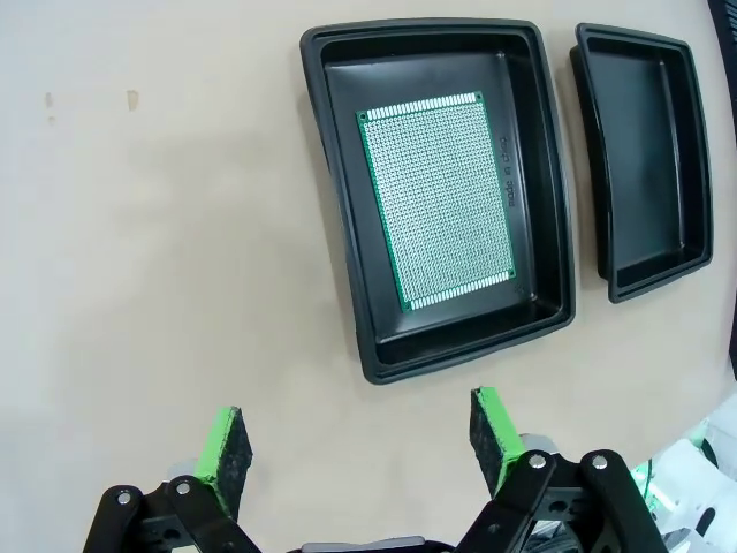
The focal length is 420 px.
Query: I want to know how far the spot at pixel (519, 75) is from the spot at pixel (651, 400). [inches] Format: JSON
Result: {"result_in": 12.4}
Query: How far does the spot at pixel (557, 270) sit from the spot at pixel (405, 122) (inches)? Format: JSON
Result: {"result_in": 5.0}
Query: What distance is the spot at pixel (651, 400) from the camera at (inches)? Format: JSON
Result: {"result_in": 12.7}
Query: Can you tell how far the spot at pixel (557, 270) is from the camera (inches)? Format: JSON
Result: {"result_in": 9.4}
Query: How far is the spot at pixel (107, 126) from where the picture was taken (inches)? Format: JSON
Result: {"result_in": 7.3}
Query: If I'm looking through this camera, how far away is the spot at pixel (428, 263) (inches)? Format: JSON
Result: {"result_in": 9.5}
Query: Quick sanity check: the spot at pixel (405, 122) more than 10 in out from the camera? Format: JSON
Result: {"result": false}
